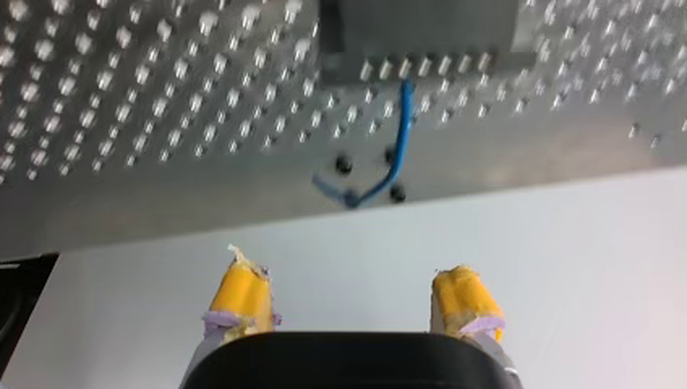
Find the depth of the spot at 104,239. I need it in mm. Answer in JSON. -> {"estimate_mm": 326}
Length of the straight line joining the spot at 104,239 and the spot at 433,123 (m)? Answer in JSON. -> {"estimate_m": 0.227}
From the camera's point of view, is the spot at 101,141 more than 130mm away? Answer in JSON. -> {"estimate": true}
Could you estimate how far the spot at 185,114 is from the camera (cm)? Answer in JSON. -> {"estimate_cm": 26.1}
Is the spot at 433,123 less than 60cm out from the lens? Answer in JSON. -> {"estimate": true}
